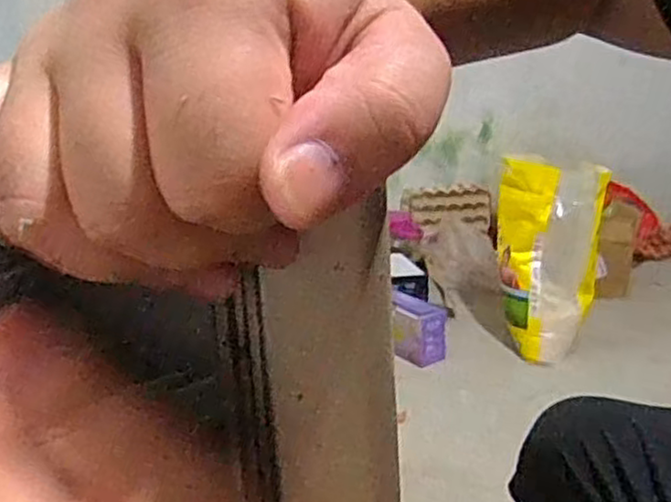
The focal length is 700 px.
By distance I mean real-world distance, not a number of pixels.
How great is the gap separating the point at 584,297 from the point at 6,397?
1874 millimetres

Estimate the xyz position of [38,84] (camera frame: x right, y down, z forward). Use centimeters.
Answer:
(-6.4, -3.6, 14.9)

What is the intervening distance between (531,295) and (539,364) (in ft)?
0.580

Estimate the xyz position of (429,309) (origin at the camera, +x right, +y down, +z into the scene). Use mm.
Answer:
(247, 149, 1866)

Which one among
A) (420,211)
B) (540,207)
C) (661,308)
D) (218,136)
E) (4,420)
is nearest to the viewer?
(218,136)

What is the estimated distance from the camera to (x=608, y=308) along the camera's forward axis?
2.120m

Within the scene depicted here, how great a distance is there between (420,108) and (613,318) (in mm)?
2103

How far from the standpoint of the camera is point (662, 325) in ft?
6.743

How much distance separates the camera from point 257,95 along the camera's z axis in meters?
0.134

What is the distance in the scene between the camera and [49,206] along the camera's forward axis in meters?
0.144

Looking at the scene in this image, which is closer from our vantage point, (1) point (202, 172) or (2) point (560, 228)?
(1) point (202, 172)

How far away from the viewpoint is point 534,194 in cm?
182.5

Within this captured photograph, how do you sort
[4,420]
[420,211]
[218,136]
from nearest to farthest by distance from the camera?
1. [218,136]
2. [4,420]
3. [420,211]

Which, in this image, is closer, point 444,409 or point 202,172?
point 202,172

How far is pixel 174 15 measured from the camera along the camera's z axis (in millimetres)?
133

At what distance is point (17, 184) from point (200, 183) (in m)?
0.042

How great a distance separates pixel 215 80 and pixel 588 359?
187.6 cm

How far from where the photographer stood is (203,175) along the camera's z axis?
131 mm

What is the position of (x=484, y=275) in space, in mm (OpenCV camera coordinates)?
(494, 74, 2349)

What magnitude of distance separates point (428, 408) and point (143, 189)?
1564 millimetres

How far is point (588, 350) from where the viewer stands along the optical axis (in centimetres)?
189.4

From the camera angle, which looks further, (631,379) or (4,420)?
(631,379)

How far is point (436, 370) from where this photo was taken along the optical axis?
1.825 m
